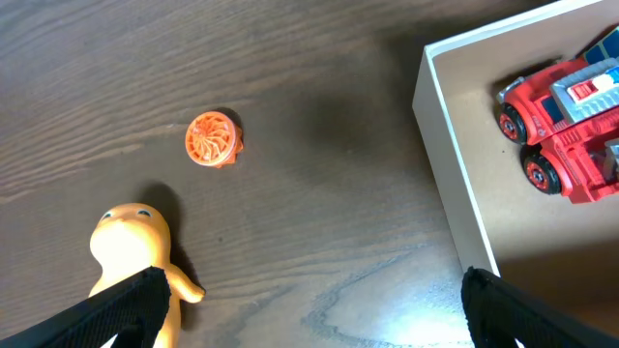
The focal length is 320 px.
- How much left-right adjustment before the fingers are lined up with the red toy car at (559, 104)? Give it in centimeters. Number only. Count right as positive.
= 15.2
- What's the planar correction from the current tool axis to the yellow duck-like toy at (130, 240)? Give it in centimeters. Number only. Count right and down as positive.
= [-15.0, 8.9]
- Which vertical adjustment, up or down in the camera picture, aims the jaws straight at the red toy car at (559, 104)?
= up
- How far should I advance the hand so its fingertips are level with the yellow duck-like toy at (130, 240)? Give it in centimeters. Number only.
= 13.6
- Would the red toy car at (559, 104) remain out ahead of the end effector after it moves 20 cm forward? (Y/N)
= N
